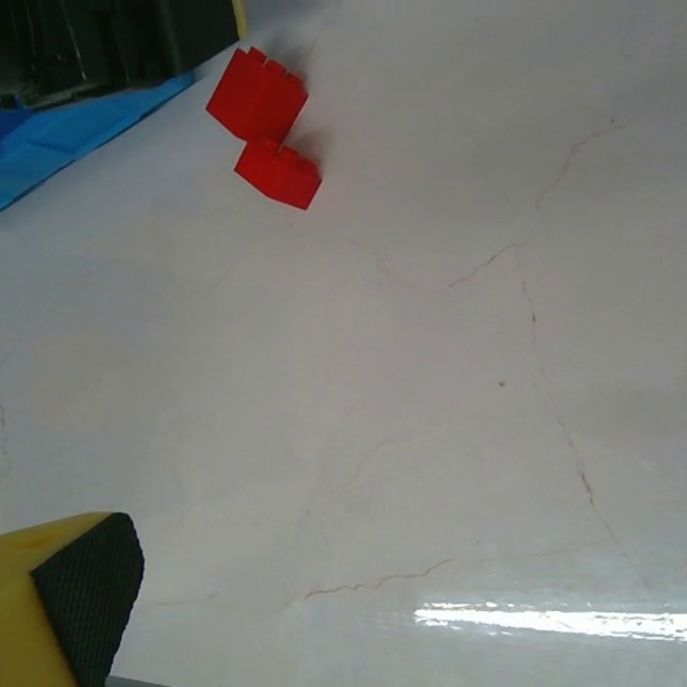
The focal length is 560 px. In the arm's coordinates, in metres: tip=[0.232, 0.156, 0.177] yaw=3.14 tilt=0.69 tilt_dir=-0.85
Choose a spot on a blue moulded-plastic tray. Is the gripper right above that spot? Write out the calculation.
Blue moulded-plastic tray: at (15, 149)
Going straight down, the gripper lands at: (596, 434)
Error right in the picture ≈ -0.350 m
Error up in the picture ≈ 0.166 m
Picture right, in the arm's axes = (cos(yaw), sin(yaw)) = (cos(3.14), sin(3.14)) = (-1.000, 0.002)
Picture up, in the arm's axes = (-sin(yaw), cos(yaw)) = (-0.002, -1.000)
Move = error right * picture right + error up * picture up = -0.350 * (-1.000, 0.002) + 0.166 * (-0.002, -1.000) = (0.350, -0.167) m
Target = tip + move = (0.232, 0.156) + (0.350, -0.167) = (0.582, -0.011) m
Length of the move = sqrt(0.350^2 + (-0.167)^2) = 0.388 m
Lined up (within 0.02 m)? 0.388 >= 0.02, so no
